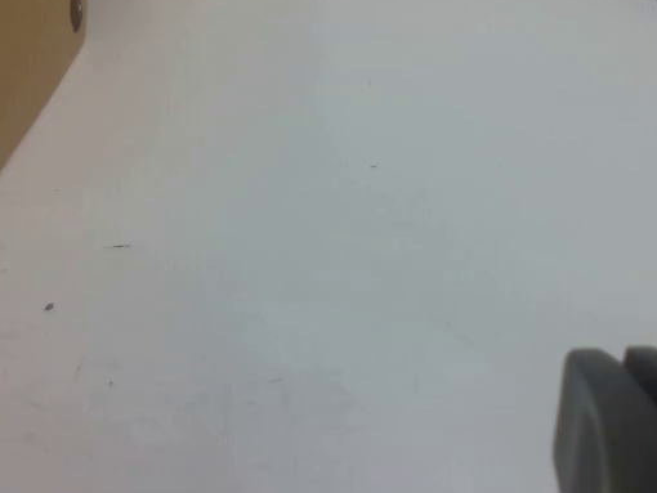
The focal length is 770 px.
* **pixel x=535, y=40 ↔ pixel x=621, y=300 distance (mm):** 289
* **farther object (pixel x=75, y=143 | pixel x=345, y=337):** pixel x=75, y=143
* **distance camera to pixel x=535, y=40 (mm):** 574
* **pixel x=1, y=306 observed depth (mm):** 318
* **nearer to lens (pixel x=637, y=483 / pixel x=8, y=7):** pixel x=637, y=483
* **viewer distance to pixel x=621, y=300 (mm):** 345
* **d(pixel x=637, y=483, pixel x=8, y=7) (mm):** 397
